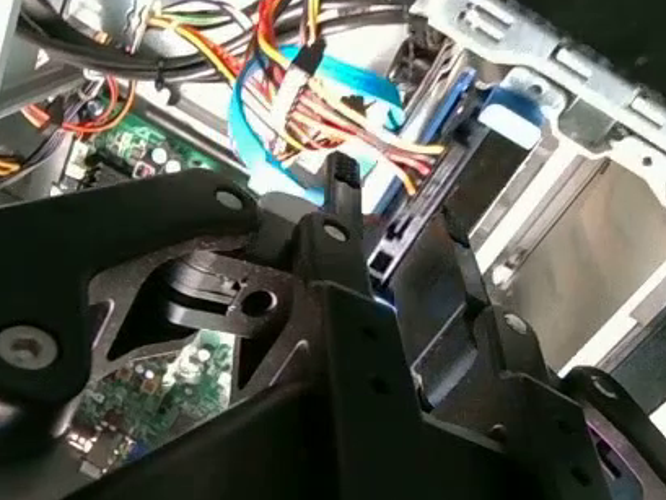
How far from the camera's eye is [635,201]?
0.250m

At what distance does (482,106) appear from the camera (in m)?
0.172

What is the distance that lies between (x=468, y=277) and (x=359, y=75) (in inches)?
4.28

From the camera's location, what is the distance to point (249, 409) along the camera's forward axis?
0.266ft

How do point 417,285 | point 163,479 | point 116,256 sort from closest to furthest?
1. point 163,479
2. point 116,256
3. point 417,285

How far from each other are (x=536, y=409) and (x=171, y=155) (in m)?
0.289

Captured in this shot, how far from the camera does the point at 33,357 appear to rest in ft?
0.231

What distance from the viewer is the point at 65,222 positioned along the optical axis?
90 millimetres

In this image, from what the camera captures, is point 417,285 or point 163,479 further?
point 417,285

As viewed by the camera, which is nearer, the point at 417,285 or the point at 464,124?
the point at 417,285

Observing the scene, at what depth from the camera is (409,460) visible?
0.242 feet

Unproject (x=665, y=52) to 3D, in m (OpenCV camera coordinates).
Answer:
(0.075, -0.044, 0.143)

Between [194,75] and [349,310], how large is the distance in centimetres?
22.6

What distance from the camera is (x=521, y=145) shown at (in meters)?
0.180

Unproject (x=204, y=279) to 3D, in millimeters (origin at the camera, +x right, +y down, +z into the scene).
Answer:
(-22, 5, 109)

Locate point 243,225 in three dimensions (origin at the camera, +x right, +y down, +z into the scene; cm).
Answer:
(-1.5, -0.4, 11.0)

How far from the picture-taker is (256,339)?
0.119 m

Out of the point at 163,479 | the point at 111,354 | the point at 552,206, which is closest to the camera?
the point at 163,479

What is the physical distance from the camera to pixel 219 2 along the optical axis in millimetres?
305

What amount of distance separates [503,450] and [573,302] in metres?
0.191

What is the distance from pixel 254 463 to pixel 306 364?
0.019 meters

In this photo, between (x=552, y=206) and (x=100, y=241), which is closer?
(x=100, y=241)

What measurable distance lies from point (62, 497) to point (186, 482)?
13 millimetres
